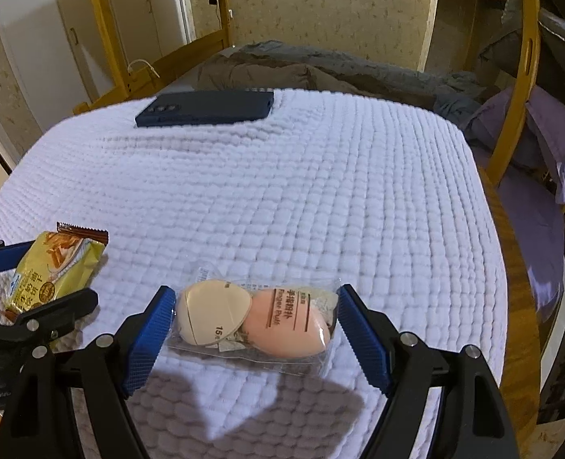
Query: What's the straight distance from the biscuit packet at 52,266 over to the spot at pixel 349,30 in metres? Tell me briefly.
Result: 2.287 meters
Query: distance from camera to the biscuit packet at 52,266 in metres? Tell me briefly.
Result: Around 0.104 meters.
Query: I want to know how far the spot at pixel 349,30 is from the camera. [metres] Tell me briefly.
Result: Depth: 1.515 meters.
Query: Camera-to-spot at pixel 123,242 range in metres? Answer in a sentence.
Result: The spot at pixel 123,242 sits about 0.158 meters away.
